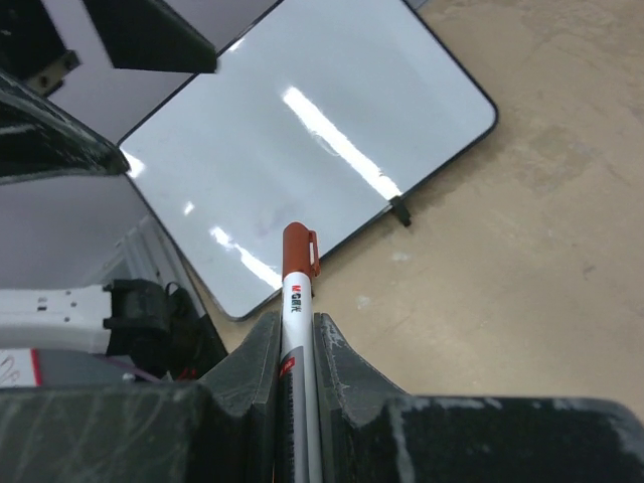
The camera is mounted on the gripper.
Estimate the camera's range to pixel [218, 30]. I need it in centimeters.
64.6 centimeters
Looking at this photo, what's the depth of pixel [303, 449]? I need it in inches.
3.8 inches
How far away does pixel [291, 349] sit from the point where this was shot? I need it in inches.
4.7 inches
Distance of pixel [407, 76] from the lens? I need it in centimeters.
52.9 centimeters
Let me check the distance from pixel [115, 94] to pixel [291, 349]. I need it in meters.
0.632 meters
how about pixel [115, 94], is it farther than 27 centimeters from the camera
Yep
